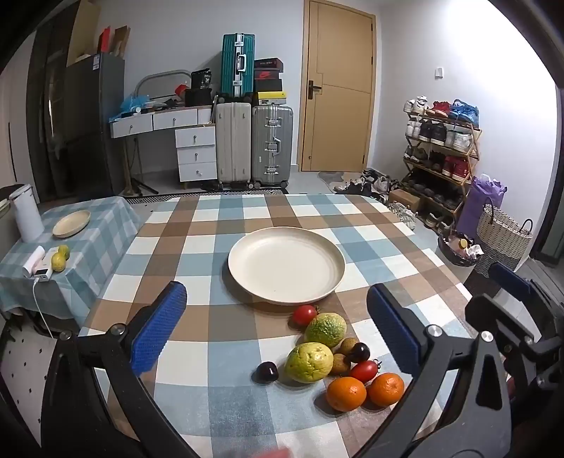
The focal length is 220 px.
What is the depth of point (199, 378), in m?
0.191
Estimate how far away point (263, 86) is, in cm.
163.3
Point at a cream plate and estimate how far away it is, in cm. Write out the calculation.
Position in the image: (286, 266)
Endpoints: (228, 265), (344, 265)
Apparent span = 344 - 228 = 116 px
Physical span: about 19.6 cm
Distance = focal length * physical span / apparent span = 220 * 19.6 / 116 = 37.2 cm
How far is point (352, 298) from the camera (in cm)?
31.3
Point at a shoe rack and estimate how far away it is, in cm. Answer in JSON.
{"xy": [449, 121], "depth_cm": 106.5}
